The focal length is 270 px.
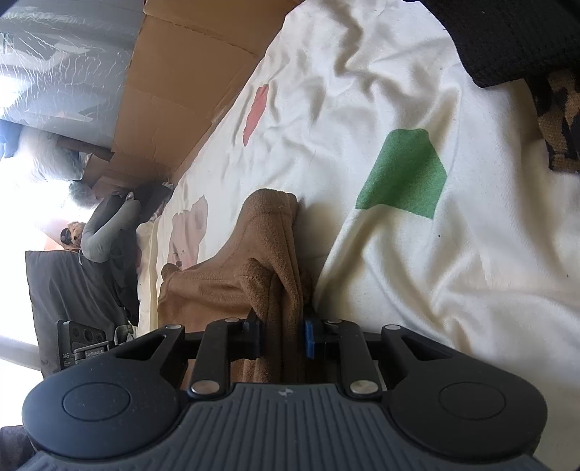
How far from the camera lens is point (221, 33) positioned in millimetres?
294

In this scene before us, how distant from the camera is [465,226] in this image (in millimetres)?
84

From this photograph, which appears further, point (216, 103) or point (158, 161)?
point (158, 161)

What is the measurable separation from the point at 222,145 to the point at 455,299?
35.6 cm

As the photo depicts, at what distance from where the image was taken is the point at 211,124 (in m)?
0.508

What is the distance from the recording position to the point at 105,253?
2.202 ft

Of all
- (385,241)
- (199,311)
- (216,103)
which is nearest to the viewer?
(385,241)

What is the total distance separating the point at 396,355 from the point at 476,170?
6.9 cm

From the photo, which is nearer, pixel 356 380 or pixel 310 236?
pixel 356 380

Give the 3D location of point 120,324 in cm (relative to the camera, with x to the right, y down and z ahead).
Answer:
(-57.6, 26.7, 74.8)

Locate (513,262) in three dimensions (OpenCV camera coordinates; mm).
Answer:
(74, 5, 66)

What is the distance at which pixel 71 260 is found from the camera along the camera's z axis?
720mm

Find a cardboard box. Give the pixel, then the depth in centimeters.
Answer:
(189, 79), 39.3 centimeters

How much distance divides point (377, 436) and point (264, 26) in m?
0.422

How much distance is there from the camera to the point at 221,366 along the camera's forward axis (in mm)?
64

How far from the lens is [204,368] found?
0.208 ft

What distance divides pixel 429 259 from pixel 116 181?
929mm

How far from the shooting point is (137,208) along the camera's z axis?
0.736 metres
